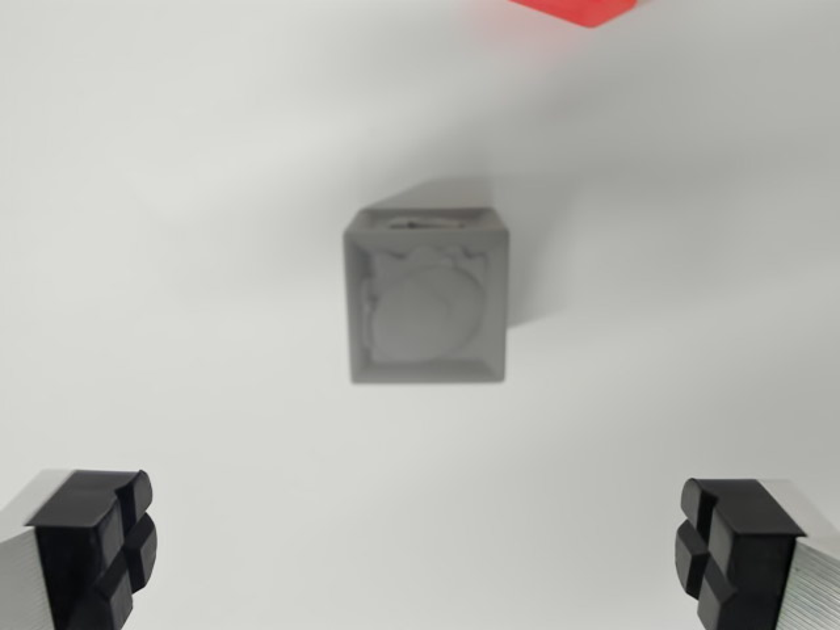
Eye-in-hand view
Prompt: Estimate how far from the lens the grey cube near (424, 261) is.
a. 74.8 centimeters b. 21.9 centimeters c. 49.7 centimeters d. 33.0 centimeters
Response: b

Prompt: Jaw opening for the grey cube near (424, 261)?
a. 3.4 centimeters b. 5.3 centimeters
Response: b

